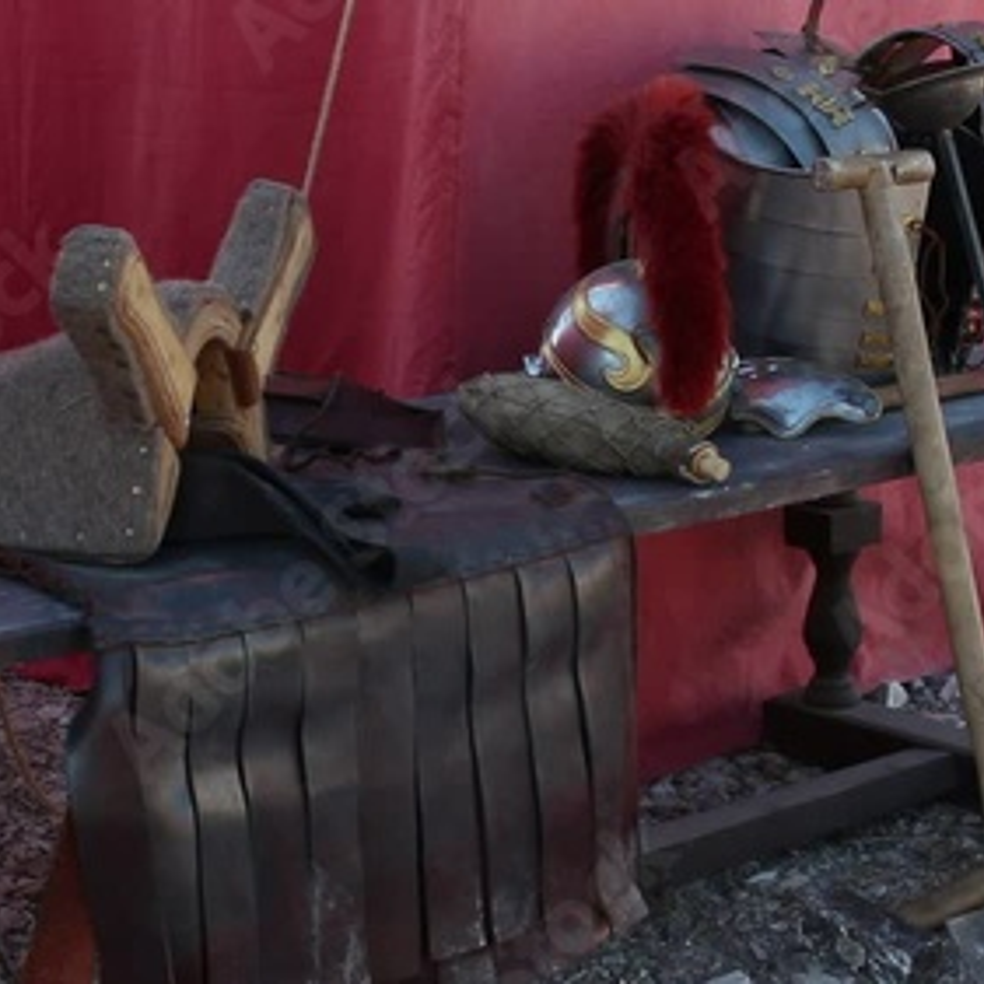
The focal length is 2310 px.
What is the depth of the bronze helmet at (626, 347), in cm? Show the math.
Opposite edges: (550, 312), (736, 374)
True size ~ 24.5 cm
Size in pixels = sqrt((736 - 550)**2 + (374 - 312)**2) = 196 px
Distance = focal length * true size / size in pixels = 2310 * 24.5 / 196 = 288.8 cm
